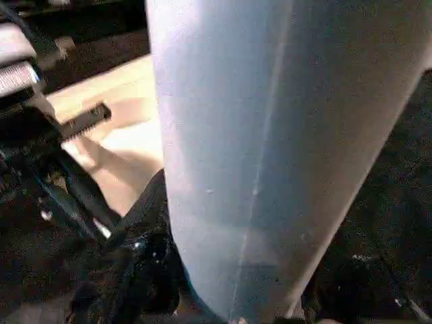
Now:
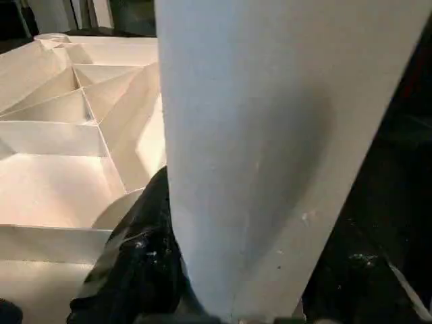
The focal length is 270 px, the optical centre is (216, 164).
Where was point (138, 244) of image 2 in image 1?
on the gripper
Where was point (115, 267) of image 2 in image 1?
on the gripper
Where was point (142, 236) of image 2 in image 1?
on the gripper
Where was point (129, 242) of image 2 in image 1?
on the gripper
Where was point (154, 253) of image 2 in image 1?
on the gripper
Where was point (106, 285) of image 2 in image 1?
on the gripper
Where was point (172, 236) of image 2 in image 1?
on the gripper
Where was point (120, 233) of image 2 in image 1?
on the gripper
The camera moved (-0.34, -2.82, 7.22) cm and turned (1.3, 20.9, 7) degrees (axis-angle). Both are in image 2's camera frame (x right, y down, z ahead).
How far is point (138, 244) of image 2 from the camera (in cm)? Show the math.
Match in image 1: it moves with the camera, so can't triangulate
Depth by eye ≈ 6.5 cm
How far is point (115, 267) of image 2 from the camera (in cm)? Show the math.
Match in image 1: it moves with the camera, so can't triangulate
Depth by eye ≈ 6.1 cm
